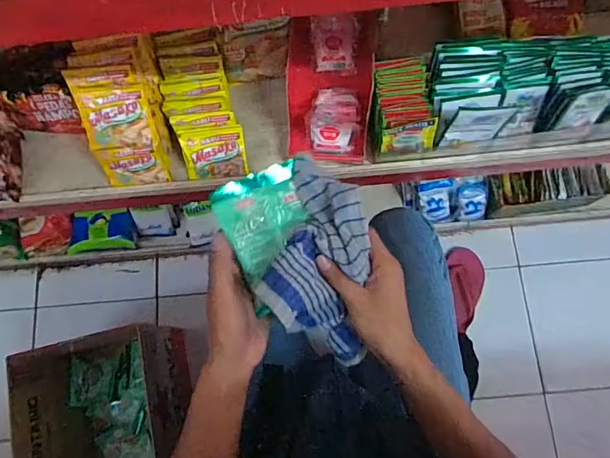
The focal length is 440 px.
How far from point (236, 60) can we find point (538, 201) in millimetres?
726

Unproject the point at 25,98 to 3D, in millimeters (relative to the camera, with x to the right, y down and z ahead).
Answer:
(-383, -178, 605)

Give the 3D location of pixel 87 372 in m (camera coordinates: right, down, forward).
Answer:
(-0.487, 0.322, 0.990)

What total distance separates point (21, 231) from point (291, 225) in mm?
793

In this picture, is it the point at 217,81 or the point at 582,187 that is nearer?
the point at 217,81

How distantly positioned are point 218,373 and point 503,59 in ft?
1.697

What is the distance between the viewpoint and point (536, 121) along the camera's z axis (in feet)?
1.999

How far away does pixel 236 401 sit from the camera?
0.449 m

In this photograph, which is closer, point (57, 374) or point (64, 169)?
point (64, 169)

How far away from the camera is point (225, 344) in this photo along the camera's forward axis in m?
0.438

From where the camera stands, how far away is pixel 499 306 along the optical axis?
3.576ft

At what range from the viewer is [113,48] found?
569 millimetres

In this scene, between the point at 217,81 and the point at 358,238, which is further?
the point at 217,81

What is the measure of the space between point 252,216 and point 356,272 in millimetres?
122

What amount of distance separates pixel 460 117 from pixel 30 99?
577 millimetres

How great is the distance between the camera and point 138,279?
1.103 metres

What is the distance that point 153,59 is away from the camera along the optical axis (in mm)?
618

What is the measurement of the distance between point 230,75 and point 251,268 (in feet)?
1.145

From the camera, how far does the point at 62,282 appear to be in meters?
1.106

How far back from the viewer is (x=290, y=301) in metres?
0.431

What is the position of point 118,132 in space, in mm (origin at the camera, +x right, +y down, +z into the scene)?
(-243, -126, 575)

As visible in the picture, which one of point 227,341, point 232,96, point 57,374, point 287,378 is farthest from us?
point 57,374

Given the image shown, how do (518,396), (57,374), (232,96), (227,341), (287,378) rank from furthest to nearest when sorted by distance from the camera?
1. (518,396)
2. (57,374)
3. (232,96)
4. (287,378)
5. (227,341)
